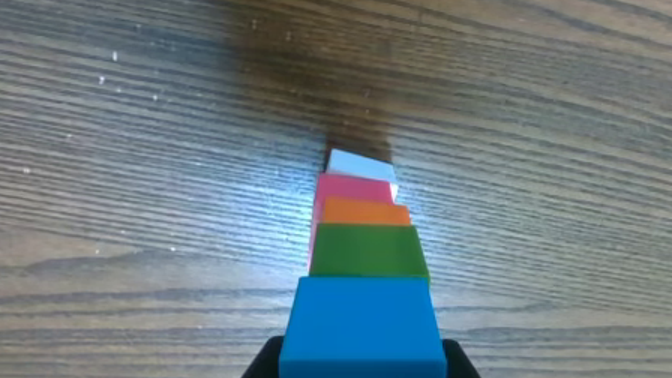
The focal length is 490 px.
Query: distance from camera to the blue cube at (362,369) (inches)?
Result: 2.9
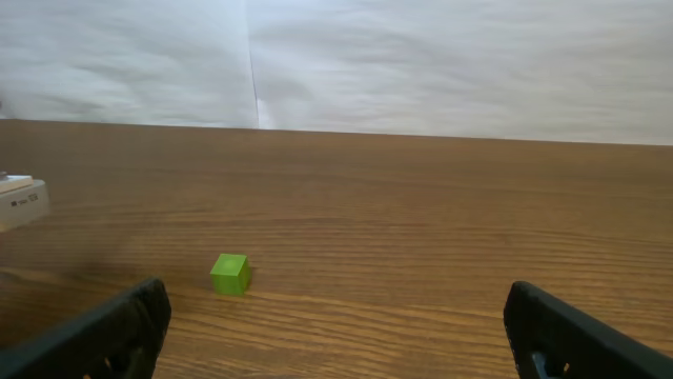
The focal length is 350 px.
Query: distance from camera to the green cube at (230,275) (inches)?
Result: 11.9
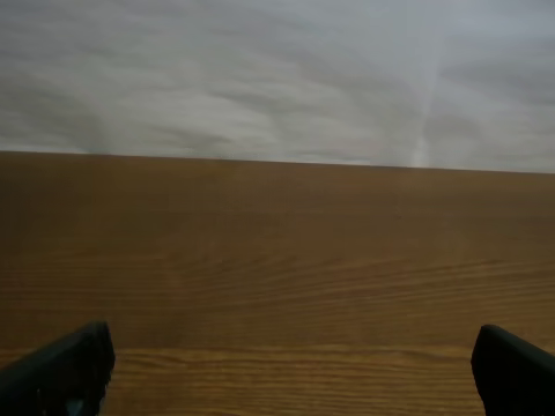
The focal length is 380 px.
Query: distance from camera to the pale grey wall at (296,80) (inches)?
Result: 23.1
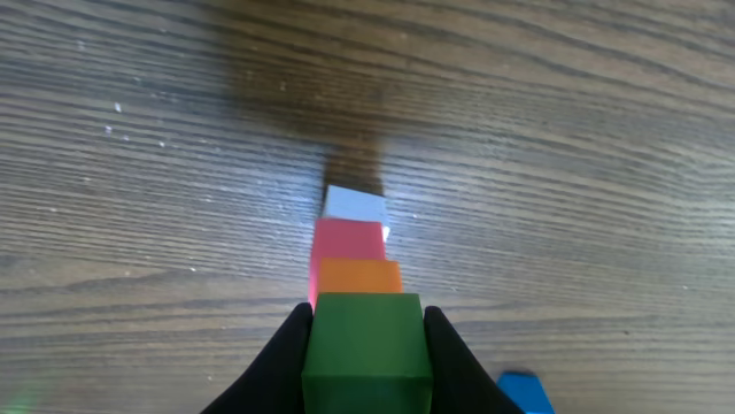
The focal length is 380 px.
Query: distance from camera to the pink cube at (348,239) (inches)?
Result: 5.4
